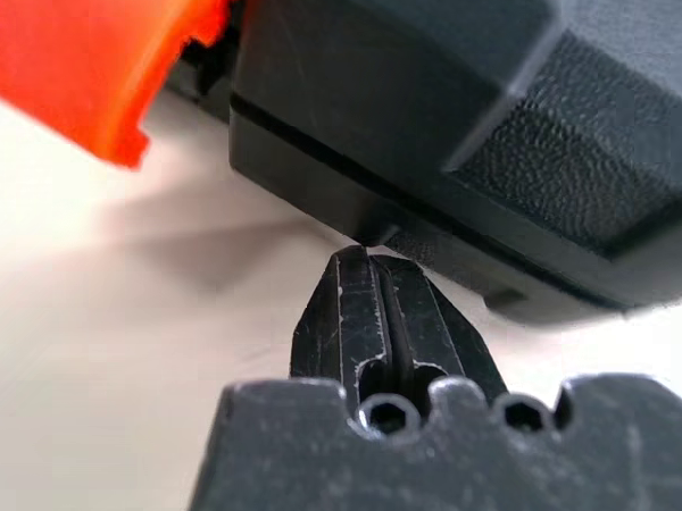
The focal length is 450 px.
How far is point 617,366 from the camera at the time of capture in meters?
0.11

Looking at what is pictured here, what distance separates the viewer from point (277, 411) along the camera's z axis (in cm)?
4.9

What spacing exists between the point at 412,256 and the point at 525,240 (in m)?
0.03

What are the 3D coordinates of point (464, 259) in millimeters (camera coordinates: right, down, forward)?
(23, 1, 85)

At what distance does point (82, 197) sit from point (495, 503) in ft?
0.34

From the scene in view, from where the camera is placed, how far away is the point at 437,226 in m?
0.08

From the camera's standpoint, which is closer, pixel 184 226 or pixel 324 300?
pixel 324 300

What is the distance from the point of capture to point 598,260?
0.234 ft

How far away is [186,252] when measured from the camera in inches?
4.11

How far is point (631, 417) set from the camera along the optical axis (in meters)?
0.05

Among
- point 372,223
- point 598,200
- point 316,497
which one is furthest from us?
point 372,223

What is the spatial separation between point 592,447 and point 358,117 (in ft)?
0.17

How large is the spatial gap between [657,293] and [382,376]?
0.159ft

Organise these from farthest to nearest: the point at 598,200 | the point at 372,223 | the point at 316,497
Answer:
the point at 372,223, the point at 598,200, the point at 316,497

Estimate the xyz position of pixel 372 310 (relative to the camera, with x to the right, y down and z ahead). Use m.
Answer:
(0.005, 0.008, 0.069)

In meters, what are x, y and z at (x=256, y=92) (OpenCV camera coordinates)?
(-0.013, -0.026, 0.070)

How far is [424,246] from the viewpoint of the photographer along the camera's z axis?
0.09 m

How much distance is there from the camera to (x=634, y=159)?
5.8 centimetres

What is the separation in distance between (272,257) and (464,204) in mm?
51

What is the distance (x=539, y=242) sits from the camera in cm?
7.3

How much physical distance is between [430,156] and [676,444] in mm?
45

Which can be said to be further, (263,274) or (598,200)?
(263,274)

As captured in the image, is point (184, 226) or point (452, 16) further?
point (184, 226)
